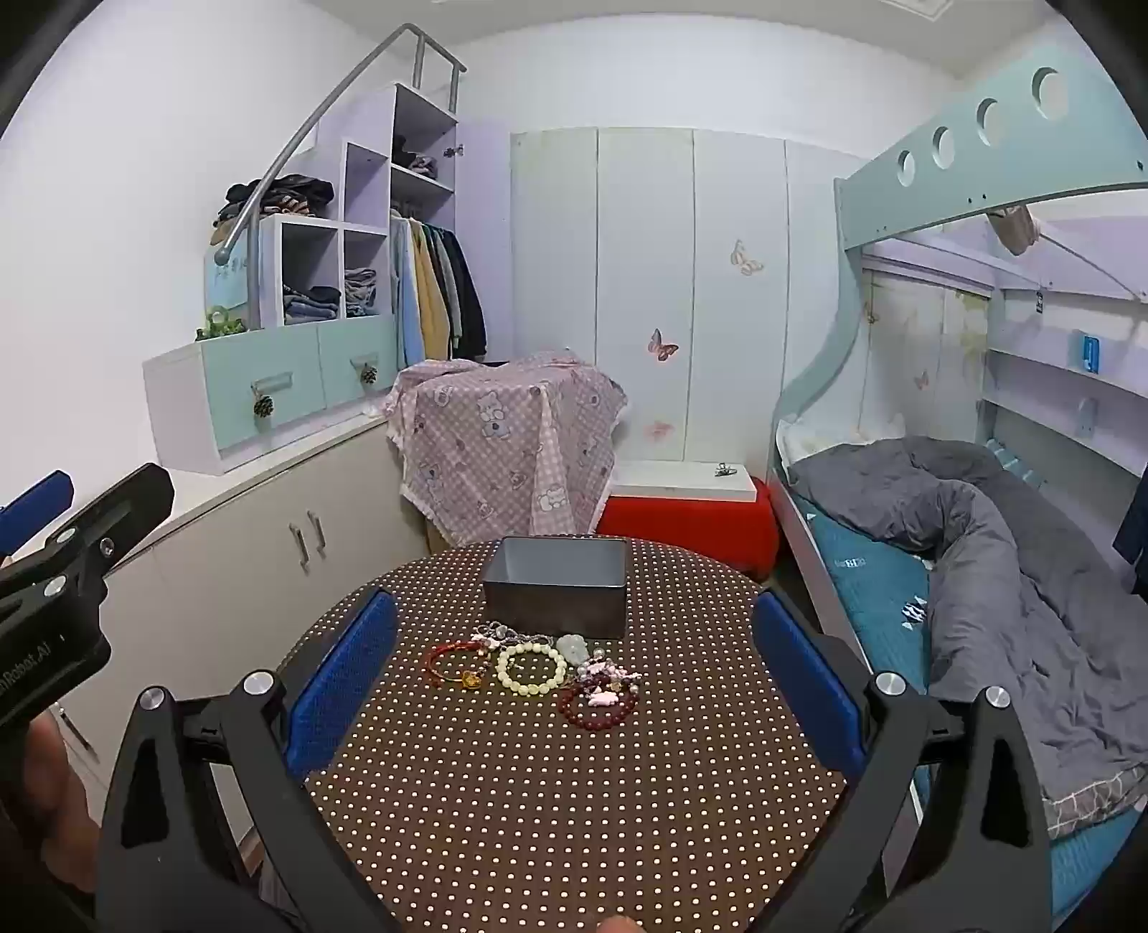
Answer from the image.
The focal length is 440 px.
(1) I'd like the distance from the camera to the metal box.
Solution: 41 cm.
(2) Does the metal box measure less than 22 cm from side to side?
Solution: Yep.
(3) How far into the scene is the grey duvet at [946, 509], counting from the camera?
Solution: 83 cm.
